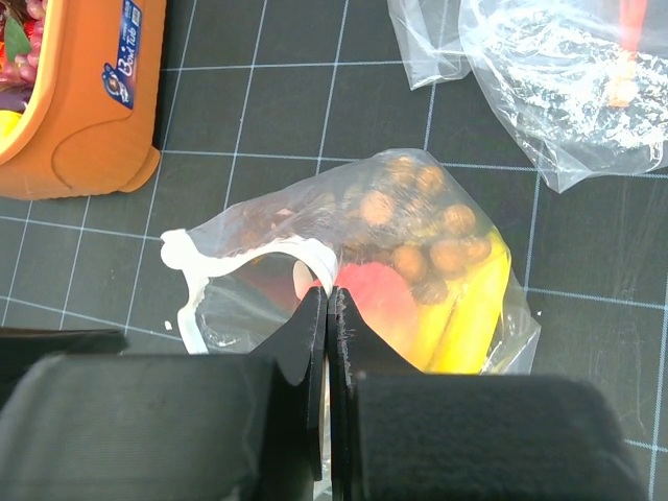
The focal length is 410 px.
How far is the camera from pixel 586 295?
340 millimetres

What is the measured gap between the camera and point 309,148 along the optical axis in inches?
17.26

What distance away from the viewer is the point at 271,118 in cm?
45.8

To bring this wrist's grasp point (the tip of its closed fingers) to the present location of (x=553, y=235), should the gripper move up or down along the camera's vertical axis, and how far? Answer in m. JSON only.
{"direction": "up", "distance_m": 0.031}

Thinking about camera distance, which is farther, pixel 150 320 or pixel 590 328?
pixel 150 320

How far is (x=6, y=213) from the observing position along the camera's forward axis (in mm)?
570

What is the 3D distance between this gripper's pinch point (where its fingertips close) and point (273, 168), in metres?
0.324

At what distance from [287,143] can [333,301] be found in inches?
13.79

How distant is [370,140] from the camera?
0.419 metres

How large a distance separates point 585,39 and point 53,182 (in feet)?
1.704

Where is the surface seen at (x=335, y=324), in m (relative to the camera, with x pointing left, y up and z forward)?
(0.000, -0.019, 0.107)

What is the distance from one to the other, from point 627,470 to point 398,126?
1.340 feet

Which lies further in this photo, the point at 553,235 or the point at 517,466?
the point at 553,235

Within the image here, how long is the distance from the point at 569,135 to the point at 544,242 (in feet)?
0.309

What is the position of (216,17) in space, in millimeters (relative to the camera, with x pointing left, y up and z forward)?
(148, 289, 503)

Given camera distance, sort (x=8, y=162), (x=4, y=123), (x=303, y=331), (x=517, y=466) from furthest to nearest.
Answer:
(x=4, y=123) > (x=8, y=162) > (x=303, y=331) > (x=517, y=466)

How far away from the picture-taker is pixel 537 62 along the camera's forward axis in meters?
0.350

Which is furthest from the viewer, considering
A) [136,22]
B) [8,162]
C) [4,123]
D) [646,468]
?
[136,22]

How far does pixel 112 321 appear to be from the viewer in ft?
1.597

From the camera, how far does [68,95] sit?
0.362m

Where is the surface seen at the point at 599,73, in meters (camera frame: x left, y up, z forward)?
(-0.223, 0.149, 0.341)

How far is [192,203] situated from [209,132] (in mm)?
87

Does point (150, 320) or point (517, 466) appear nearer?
point (517, 466)

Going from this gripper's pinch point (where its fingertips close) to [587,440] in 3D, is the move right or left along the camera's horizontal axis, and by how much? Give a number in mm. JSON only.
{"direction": "right", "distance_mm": 22}

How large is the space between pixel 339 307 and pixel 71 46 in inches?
15.52

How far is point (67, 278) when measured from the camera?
0.519 metres

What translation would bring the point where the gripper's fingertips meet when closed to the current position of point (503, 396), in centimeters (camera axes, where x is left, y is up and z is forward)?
(-1.6, 0.6, -11.7)
